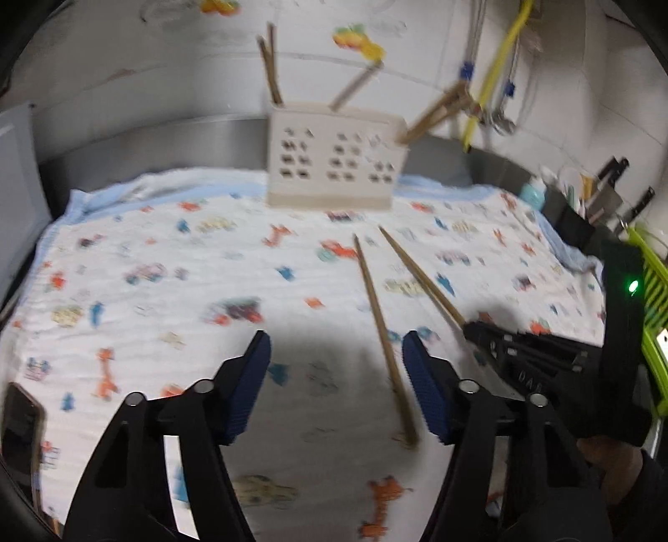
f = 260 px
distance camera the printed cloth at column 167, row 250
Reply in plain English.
Along the camera's viewing axis, the printed cloth at column 167, row 250 is 24.6 cm out.
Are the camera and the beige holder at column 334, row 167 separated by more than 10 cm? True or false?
True.
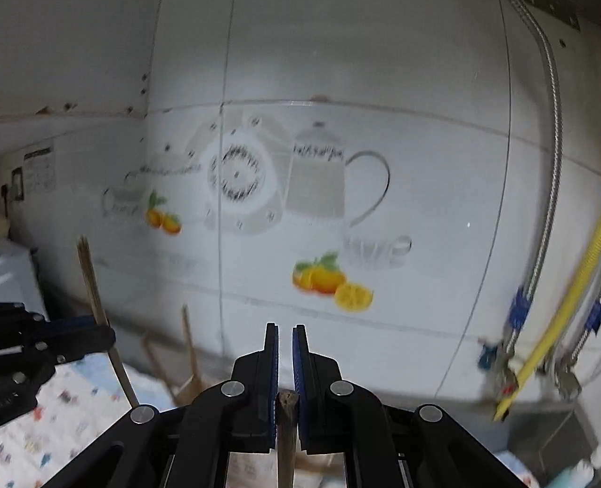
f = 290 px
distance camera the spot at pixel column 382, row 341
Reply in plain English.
Along the camera's viewing axis, the spot at pixel column 382, row 341 is 34.7 cm out.
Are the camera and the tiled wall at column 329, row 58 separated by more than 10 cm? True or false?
True.
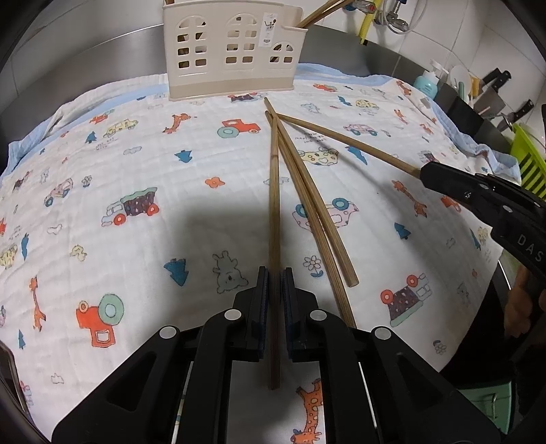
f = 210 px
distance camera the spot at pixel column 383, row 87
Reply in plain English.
Along the camera's viewing axis, the spot at pixel column 383, row 87 is 40.6 cm out.
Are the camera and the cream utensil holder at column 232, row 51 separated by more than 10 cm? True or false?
True.
